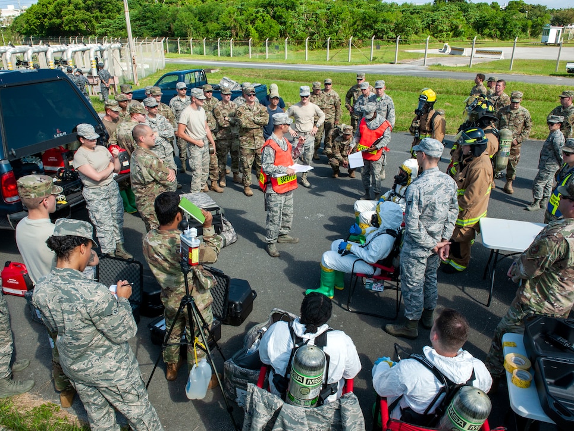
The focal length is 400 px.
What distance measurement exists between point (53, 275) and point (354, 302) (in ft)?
11.9

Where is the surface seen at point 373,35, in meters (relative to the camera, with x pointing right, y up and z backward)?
(9.81, 20.46, -45.40)

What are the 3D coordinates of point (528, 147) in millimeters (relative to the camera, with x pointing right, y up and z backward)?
(7190, 2011, -11858)

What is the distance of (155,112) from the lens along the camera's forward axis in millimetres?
8409

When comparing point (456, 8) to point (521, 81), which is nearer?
point (521, 81)

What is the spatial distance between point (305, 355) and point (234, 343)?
7.57 ft

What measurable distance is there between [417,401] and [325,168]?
26.5 ft

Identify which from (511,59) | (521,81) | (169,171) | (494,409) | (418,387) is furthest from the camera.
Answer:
(511,59)

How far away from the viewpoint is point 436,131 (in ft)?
27.7

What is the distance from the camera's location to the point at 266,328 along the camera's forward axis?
4009 mm

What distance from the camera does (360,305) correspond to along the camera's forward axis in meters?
5.24

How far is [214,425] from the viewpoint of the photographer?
356cm

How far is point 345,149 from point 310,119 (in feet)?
3.95

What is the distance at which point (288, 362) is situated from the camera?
287 cm

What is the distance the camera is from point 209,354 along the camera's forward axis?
3370 millimetres

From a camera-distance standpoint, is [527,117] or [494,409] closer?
[494,409]

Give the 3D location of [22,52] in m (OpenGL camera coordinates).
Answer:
(-14.25, 8.76, -21.63)

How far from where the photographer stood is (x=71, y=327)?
2.69m

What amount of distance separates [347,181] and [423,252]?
5.38m

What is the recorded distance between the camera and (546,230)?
144 inches

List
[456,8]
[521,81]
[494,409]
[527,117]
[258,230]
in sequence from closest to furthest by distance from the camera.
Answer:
[494,409] < [258,230] < [527,117] < [521,81] < [456,8]

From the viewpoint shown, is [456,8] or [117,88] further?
[456,8]

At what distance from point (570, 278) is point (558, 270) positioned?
0.45 ft
